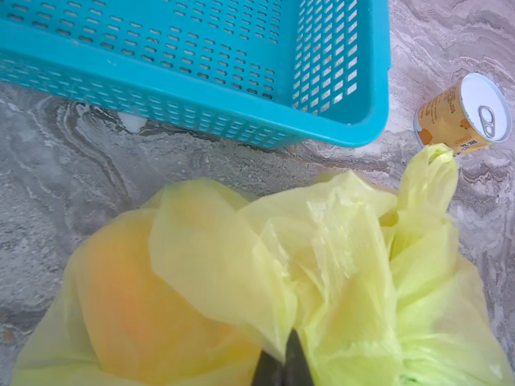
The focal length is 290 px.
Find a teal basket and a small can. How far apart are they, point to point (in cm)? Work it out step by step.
Teal basket: pixel (217, 33), depth ≈ 27.1 cm
Small can: pixel (462, 120), depth ≈ 29.0 cm
Difference across the image ≈ 25.5 cm
Depth difference = 29.0 − 27.1 = 1.9 cm
Straight-line distance = √(difference across the image² + depth difference²) = √(25.5² + 1.9²) = 25.6 cm
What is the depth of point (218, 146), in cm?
24.6
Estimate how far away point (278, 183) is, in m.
0.26
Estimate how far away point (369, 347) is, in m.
0.09
